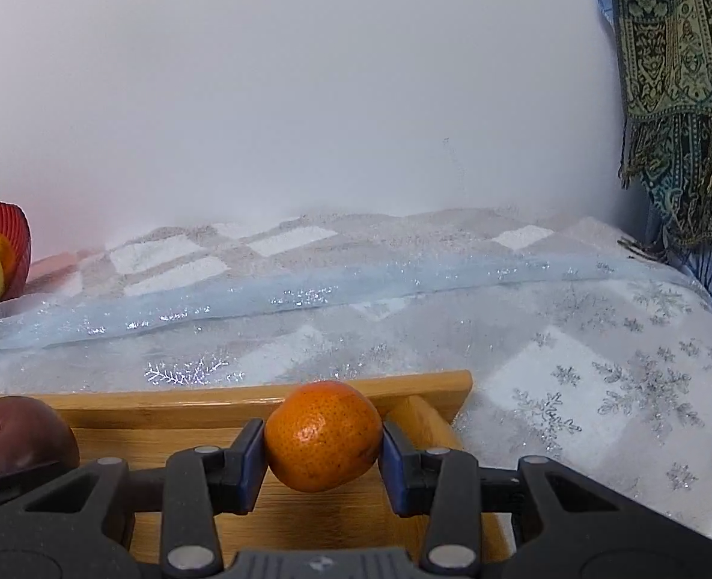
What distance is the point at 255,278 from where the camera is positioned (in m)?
0.334

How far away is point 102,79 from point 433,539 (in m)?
0.579

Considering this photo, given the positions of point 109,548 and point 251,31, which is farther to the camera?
point 251,31

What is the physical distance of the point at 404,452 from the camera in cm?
10.6

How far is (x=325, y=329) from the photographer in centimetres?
28.7

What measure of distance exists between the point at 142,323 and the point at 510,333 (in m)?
0.254

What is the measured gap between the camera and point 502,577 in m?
0.050

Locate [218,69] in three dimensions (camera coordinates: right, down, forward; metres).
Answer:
(-0.152, -0.254, 0.451)

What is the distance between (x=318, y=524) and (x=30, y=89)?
2.012ft

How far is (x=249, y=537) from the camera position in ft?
0.501

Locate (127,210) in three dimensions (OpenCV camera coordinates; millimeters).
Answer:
(-299, -110, 531)

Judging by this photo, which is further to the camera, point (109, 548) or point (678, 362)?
point (678, 362)

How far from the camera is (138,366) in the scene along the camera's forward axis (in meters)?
0.264

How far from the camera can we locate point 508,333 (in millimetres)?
271

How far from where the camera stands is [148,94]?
0.458 meters

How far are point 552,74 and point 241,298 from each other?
0.438m

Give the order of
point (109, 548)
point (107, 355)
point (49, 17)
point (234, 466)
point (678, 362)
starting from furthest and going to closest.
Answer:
point (49, 17)
point (107, 355)
point (678, 362)
point (234, 466)
point (109, 548)
